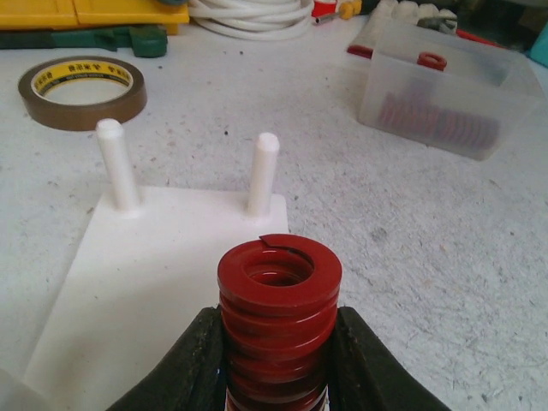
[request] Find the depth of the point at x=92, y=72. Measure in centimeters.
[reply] 32.3 centimeters
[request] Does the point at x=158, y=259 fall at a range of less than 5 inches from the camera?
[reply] No
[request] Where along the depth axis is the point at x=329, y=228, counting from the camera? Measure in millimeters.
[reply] 238 millimeters
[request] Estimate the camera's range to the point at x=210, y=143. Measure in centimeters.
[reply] 28.6 centimeters
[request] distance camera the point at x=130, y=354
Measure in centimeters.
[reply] 15.9 centimeters
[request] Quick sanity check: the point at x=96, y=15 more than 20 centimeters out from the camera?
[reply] Yes
